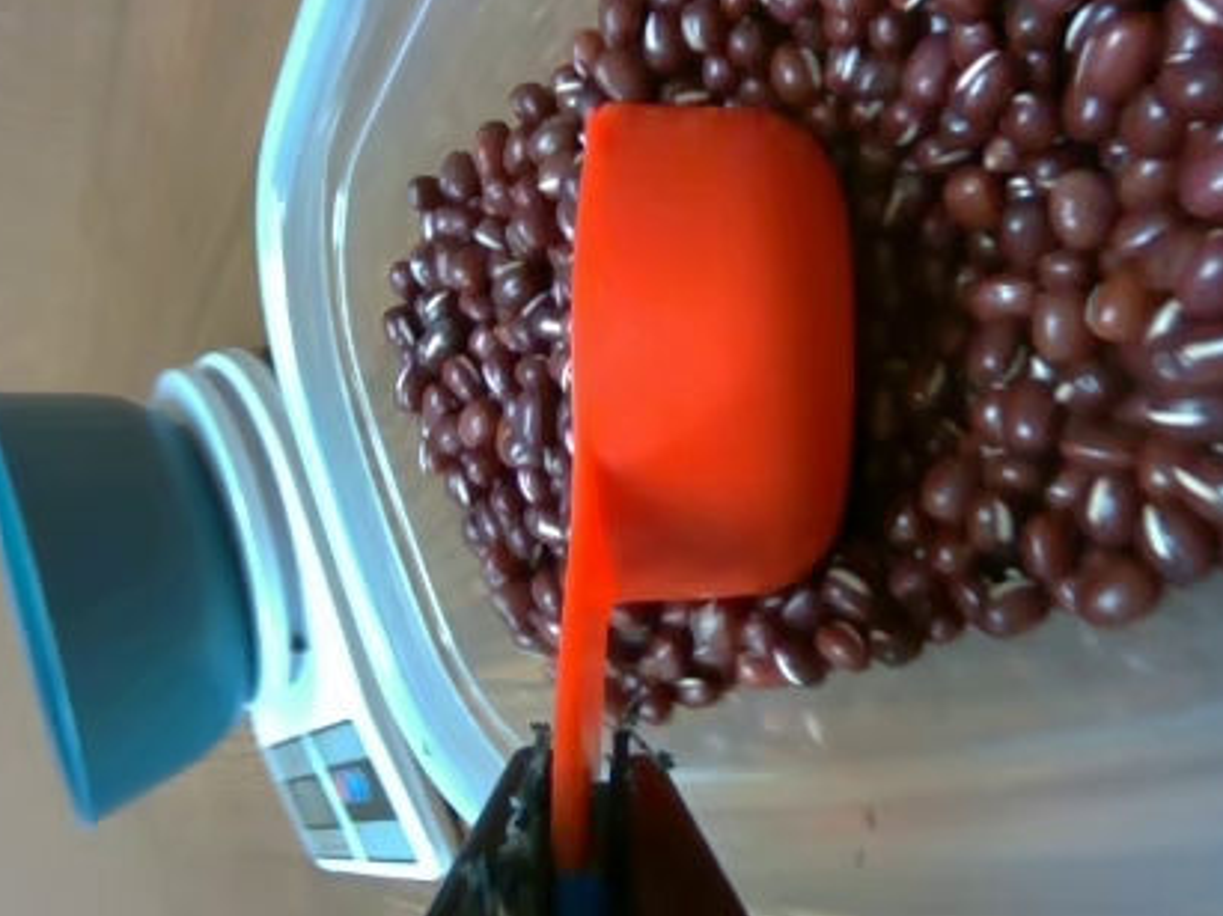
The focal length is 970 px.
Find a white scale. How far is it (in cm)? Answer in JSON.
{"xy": [373, 822], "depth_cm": 35.6}
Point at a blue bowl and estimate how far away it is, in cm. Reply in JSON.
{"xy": [102, 498], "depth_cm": 31.3}
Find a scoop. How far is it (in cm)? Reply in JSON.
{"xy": [712, 316], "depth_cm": 9.8}
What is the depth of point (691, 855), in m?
0.07
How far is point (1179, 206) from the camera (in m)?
0.09
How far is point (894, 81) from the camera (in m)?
0.10
